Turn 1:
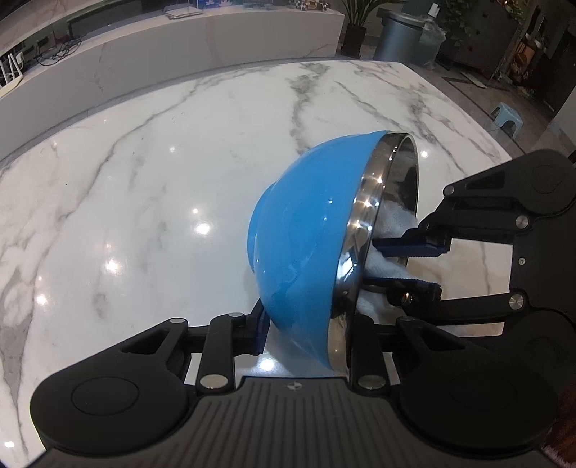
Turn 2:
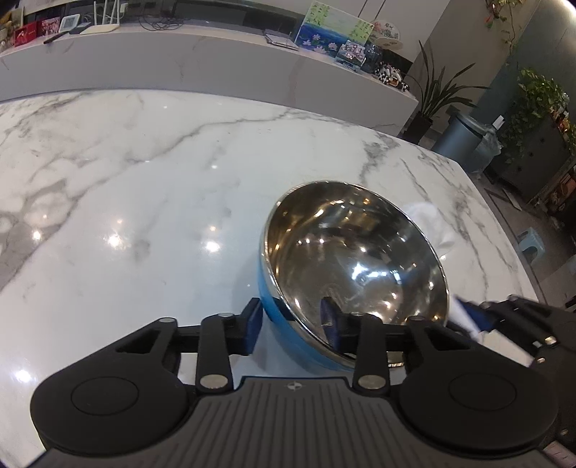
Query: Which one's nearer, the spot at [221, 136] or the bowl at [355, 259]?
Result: The bowl at [355, 259].
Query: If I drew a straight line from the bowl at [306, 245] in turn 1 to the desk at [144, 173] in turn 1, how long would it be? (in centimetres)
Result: Around 19.9 centimetres.
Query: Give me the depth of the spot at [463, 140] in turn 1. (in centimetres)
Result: Around 33.4 centimetres.
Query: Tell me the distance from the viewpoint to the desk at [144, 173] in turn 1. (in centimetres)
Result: Around 21.5 centimetres.
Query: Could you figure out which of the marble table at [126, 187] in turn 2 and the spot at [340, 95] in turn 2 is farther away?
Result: The spot at [340, 95] in turn 2.
